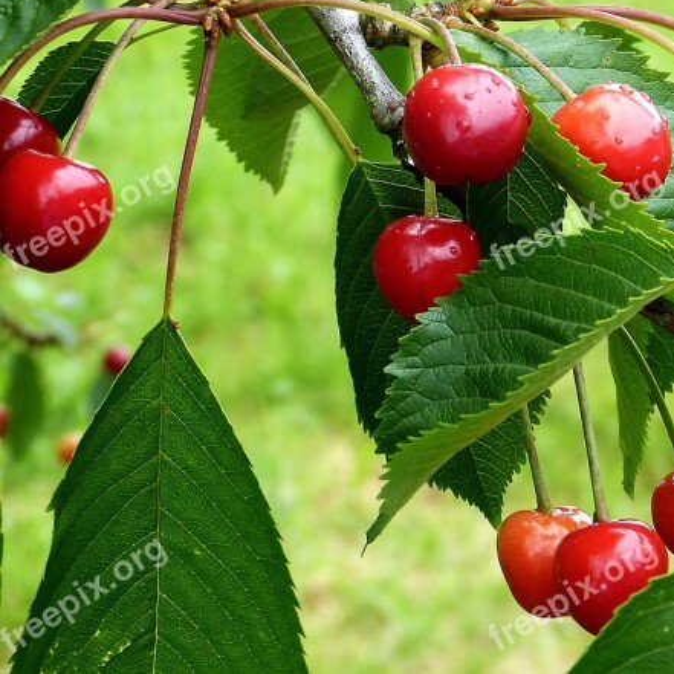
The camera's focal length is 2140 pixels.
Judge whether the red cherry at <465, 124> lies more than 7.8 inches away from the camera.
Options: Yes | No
Yes
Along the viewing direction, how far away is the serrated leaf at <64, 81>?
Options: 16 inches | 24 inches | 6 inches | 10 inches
16 inches
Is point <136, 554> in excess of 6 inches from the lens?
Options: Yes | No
Yes
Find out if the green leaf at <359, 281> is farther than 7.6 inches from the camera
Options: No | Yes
Yes
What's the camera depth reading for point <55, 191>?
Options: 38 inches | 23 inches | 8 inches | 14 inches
14 inches
